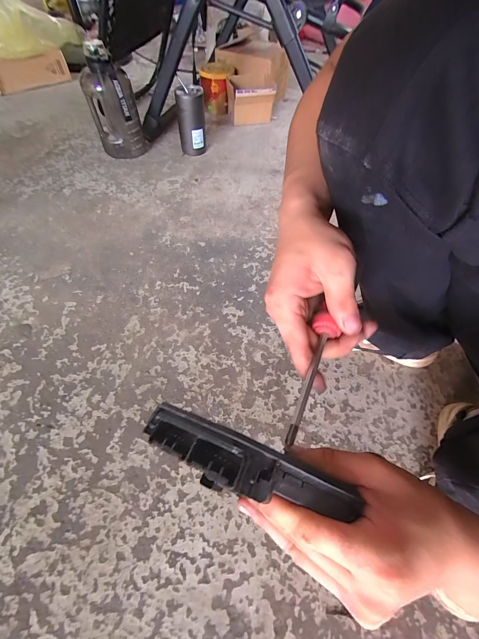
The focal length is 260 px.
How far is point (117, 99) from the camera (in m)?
0.70
